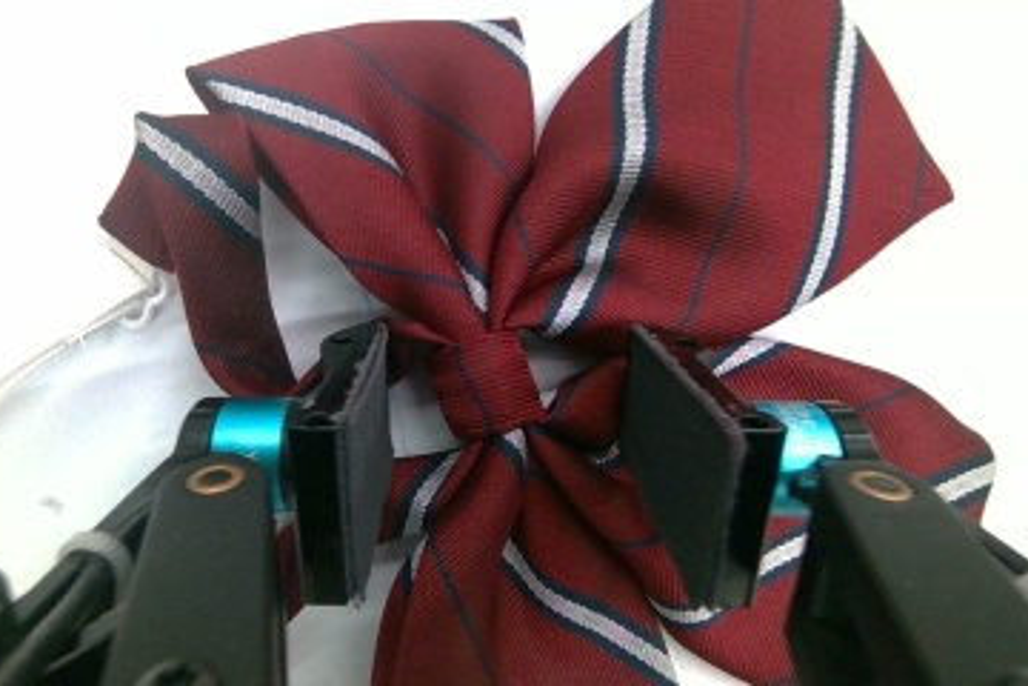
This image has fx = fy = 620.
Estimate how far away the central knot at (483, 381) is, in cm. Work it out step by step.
Actual span ≈ 1.5 cm
Edge pixels: (469, 340), (501, 432)
Span in the image = sqrt((501 - 469)^2 + (432 - 340)^2) = 97 px
Distance from the camera = focal length * actual span / span in the image = 620 * 1.5 / 97 = 9.6 cm
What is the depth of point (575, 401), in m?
0.091
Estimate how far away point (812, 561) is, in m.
0.065
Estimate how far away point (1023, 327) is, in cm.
12.3
